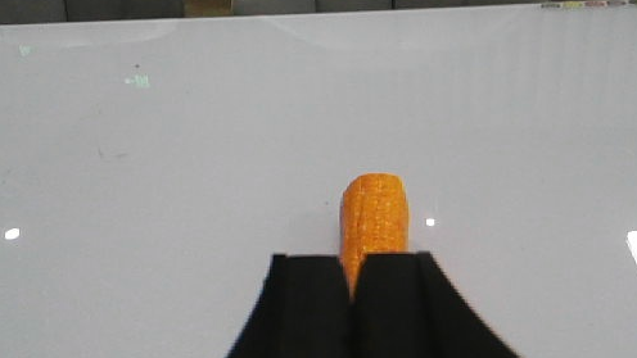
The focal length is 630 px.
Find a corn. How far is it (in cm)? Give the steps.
Pixel: (374, 202)
Edges: (342, 233), (407, 233)
Apparent size = 407 - 342 = 65 px
Actual size ≈ 3.8 cm
Depth = focal length · actual size / apparent size = 630 · 3.8 / 65 = 36.8 cm
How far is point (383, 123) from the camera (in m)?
0.574
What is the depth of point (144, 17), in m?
1.108
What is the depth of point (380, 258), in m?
0.119
